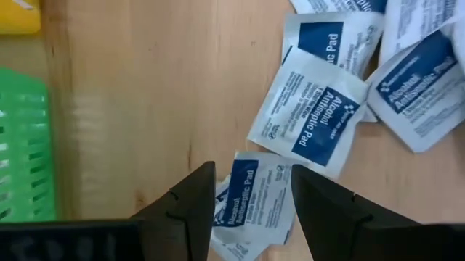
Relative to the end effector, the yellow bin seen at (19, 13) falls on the left.
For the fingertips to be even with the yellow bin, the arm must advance 2.5cm.
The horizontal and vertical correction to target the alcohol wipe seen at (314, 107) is 2.9cm right and 2.8cm up.
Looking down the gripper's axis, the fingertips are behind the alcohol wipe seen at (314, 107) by 1.6cm.
